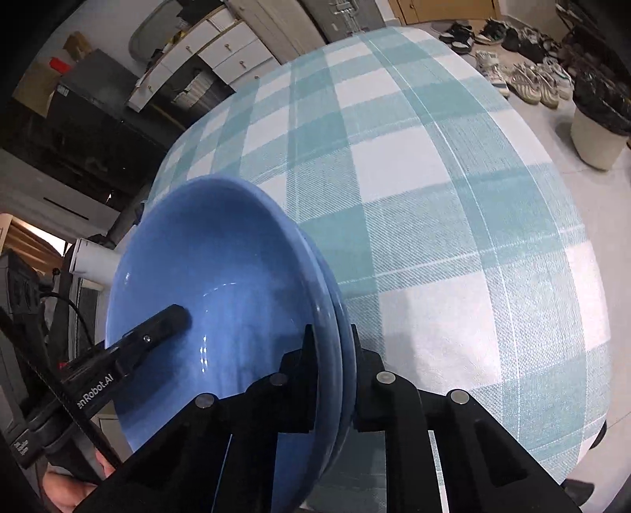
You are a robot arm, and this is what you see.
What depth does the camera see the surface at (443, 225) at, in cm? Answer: 16.0
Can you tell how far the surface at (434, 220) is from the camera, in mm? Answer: 164
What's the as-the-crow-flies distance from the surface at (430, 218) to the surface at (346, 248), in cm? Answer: 6.9
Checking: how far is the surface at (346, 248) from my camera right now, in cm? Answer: 19.0
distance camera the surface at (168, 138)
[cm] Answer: 140.2
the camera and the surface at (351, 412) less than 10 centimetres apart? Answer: yes
